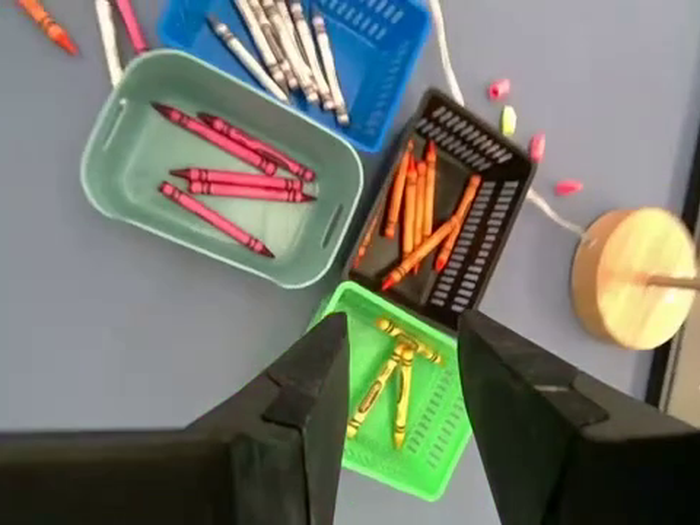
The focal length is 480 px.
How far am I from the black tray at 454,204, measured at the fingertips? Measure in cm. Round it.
approx 32 centimetres
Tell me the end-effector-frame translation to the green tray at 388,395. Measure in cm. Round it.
It's 1 centimetre to the right, 19 centimetres down and 24 centimetres forward in the gripper's frame.
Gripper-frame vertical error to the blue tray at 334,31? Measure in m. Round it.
In the tool frame, the vertical correction needed to align with the blue tray at 334,31 is 0.09 metres up.
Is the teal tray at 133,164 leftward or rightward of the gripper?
Left, no doubt.
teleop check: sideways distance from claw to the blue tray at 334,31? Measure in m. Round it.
Probably 0.03 metres to the left.
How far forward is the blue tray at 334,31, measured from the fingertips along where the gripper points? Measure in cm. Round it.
The blue tray at 334,31: 31 centimetres.
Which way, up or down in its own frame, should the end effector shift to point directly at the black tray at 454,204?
In gripper coordinates, the vertical direction toward the black tray at 454,204 is down.
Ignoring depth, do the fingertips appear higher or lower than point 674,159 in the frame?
In the frame, the fingertips appear lower than point 674,159.
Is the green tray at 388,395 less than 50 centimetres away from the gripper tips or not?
Yes
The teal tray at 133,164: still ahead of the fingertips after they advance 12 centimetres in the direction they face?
Yes
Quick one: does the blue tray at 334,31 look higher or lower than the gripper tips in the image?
In the image, the blue tray at 334,31 appears higher than the gripper tips.
